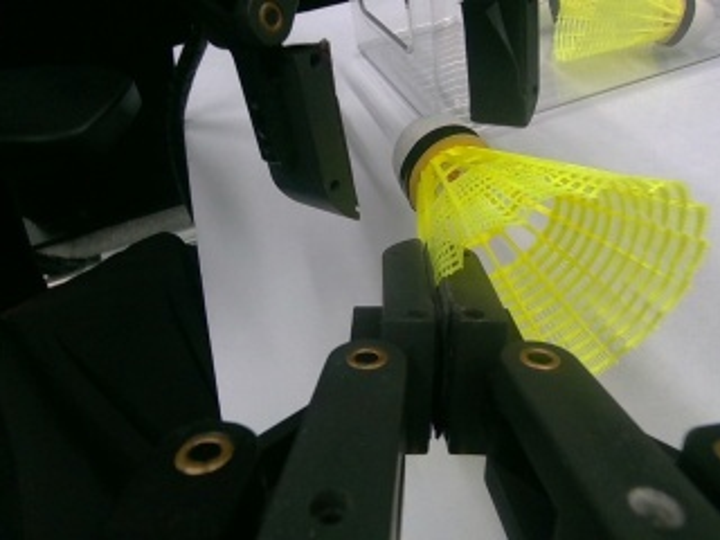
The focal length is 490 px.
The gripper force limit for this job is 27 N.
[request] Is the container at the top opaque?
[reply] No, it is see-through.
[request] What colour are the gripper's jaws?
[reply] The gripper's jaws are black.
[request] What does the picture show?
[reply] A black gripper pinches the edge of a yellow shuttlecock over a white surface, with another shuttlecock in a clear container behind it and a second set of black jaws nearby.
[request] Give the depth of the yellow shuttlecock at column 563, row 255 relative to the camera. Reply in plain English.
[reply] From the lens, the yellow shuttlecock at column 563, row 255 is about 12.6 centimetres away.
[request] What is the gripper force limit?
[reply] The gripper force limit is 27 N.
